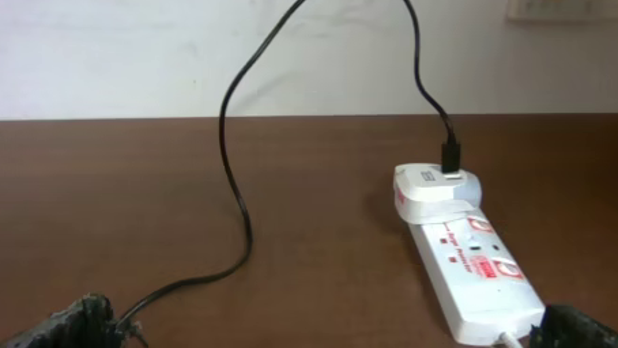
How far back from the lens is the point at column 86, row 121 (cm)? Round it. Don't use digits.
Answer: sixty centimetres
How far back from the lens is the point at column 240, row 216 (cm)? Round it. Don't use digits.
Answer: forty-two centimetres
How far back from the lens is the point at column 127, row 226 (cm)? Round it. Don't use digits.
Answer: forty-one centimetres
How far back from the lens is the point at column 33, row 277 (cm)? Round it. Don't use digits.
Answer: thirty-five centimetres
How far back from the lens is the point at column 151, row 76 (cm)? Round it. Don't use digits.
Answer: fifty-nine centimetres
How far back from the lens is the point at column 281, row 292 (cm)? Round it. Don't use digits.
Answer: thirty-four centimetres
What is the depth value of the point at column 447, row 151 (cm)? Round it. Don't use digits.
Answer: thirty-seven centimetres
